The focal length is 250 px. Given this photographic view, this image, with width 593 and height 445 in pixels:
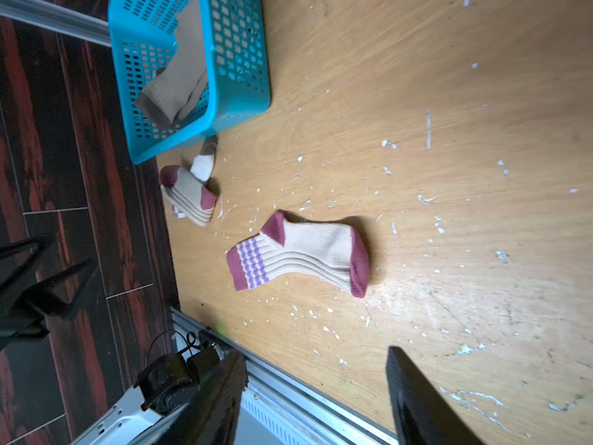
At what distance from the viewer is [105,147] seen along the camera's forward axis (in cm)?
67.9

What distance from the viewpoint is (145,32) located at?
1.544ft

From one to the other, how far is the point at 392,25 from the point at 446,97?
0.082 m

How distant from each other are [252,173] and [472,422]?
37.9cm

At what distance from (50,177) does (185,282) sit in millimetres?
384

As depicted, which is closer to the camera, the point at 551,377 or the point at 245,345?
the point at 551,377

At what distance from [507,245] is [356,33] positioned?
0.227 m

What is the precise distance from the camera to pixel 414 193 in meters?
0.228

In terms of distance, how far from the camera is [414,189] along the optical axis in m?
0.227

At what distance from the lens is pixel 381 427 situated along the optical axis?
29.4 centimetres

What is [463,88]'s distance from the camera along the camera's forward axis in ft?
0.624

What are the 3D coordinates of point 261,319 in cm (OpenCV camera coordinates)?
(-6.0, 15.8, 44.1)

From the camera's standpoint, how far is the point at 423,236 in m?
0.228

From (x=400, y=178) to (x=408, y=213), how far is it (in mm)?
32

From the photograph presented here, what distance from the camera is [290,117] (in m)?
0.325

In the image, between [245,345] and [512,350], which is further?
[245,345]

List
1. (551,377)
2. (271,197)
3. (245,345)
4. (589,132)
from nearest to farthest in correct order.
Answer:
(589,132) → (551,377) → (271,197) → (245,345)

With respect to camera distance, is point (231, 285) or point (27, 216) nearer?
point (231, 285)

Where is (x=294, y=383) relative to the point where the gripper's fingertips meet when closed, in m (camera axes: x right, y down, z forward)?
(-0.007, 0.188, 0.302)

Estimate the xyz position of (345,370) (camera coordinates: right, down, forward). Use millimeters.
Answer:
(64, 179, 321)

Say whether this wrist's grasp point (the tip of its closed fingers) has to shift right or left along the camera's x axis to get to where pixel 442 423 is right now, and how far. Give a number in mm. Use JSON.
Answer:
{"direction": "right", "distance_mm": 31}

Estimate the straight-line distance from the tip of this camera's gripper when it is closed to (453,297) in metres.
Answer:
0.183

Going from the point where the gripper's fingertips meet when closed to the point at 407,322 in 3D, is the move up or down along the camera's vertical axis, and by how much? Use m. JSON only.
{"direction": "down", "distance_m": 0.045}

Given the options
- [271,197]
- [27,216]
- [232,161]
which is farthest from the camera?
[27,216]

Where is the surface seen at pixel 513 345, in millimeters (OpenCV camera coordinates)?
(173, 91, 191)

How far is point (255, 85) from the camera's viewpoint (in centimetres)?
31.6

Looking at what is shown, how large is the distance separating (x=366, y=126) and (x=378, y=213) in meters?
0.084
